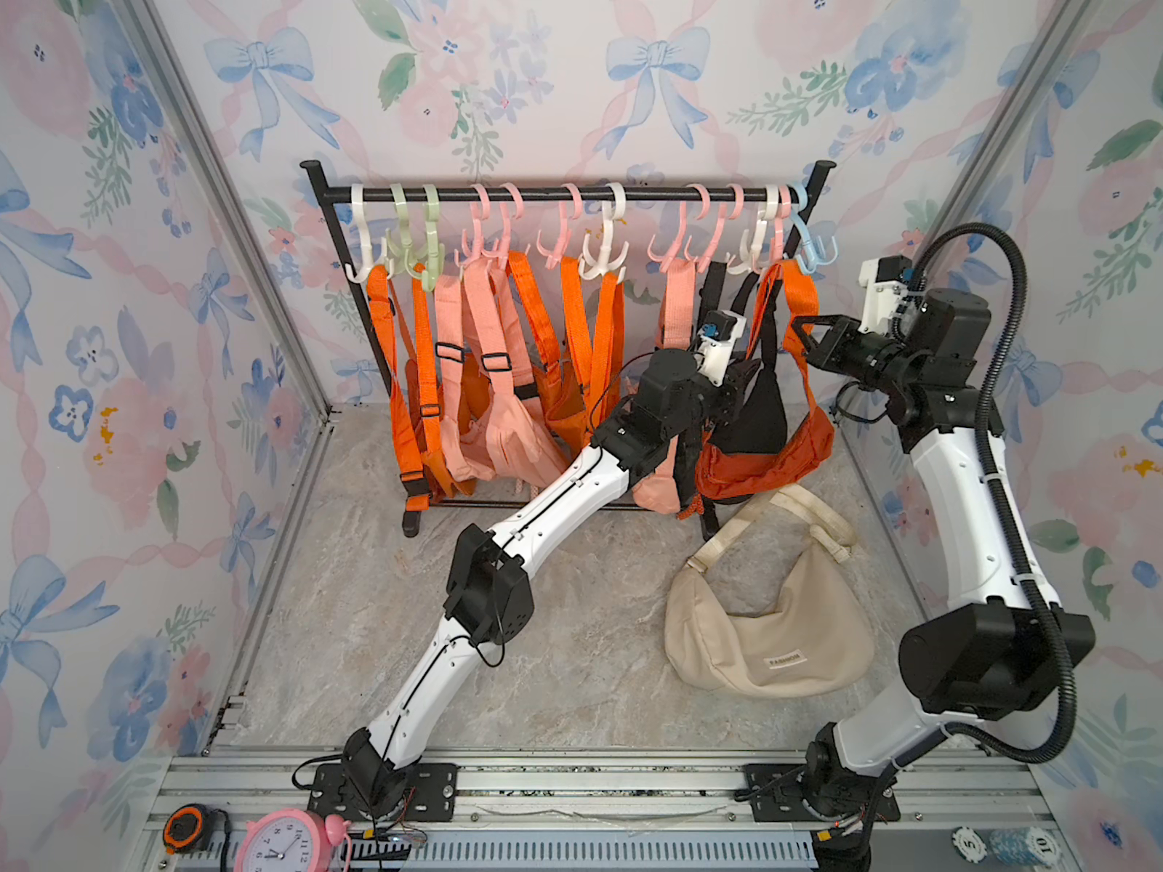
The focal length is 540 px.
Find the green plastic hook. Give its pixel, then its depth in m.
(419, 254), 0.778 m
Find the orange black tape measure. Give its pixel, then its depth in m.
(187, 827), 0.705 m
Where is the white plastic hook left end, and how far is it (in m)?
(371, 268), 0.756 m
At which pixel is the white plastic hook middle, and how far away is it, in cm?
(615, 203), 66.8 cm
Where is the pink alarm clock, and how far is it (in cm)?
(277, 839), 70.0 cm
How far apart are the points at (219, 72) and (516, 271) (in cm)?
50.6
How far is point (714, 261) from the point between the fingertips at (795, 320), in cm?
13.9
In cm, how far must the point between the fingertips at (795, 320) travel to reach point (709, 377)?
15.9
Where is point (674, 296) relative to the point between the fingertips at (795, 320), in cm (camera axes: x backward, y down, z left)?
-0.3, -3.5, 16.7
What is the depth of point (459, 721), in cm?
82.3
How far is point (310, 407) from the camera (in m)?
1.232
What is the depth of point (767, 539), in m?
1.028
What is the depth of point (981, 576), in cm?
46.0
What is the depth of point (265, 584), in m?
1.010
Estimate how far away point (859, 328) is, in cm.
66.1
